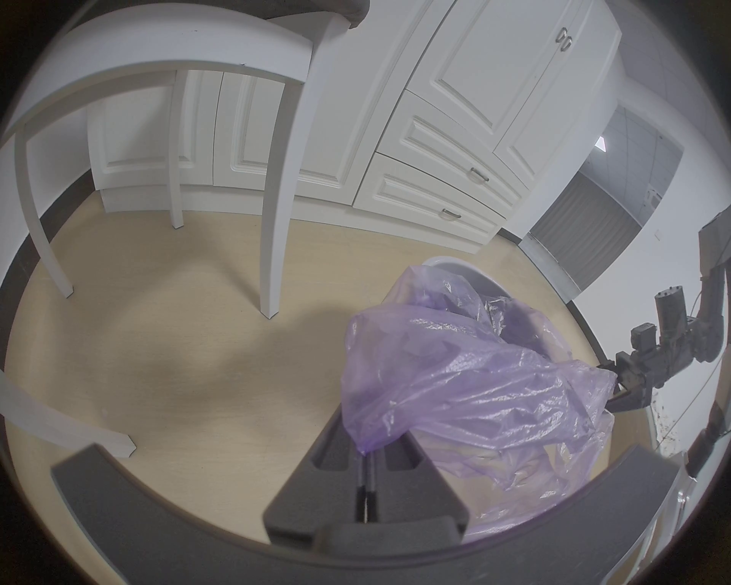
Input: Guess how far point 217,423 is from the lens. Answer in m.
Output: 0.204 m
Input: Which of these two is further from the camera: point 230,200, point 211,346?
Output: point 230,200
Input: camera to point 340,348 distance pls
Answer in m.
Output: 0.364 m
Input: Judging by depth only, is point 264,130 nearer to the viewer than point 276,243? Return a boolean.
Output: false
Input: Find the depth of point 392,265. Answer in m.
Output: 0.618 m
